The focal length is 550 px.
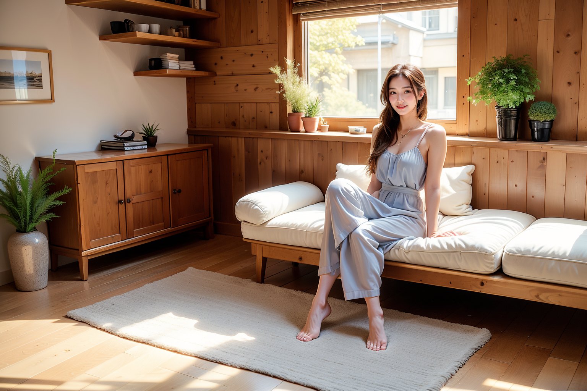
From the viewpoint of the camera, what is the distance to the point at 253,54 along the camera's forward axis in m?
4.46

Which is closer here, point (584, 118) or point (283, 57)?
point (584, 118)

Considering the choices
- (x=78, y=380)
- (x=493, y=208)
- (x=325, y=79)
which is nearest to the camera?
(x=78, y=380)

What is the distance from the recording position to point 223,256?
4.10 meters

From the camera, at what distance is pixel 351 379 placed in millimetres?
2266

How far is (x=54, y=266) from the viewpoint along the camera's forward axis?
381 centimetres

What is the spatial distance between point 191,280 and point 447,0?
2.46m

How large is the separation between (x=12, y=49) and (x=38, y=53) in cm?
19

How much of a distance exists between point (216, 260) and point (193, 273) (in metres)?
0.33

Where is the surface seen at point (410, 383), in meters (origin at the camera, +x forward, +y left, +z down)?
(2.22, -0.47, 0.76)

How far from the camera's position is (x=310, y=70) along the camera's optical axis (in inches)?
171

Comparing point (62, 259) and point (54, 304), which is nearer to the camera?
point (54, 304)

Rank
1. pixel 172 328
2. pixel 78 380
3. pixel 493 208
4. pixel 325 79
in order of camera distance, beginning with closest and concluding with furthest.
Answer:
pixel 78 380
pixel 172 328
pixel 493 208
pixel 325 79

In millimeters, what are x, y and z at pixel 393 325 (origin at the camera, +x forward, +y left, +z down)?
(2795, -511, 661)

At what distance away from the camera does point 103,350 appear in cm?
261

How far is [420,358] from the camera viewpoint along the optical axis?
2432mm

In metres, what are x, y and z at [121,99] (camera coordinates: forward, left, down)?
(4.26, 1.33, -0.75)

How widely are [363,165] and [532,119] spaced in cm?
112

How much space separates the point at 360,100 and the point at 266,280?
1.52 metres

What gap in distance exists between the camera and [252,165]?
4520mm

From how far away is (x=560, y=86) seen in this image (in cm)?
317

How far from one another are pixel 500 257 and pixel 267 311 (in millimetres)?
1246

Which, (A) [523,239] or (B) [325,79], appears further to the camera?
(B) [325,79]
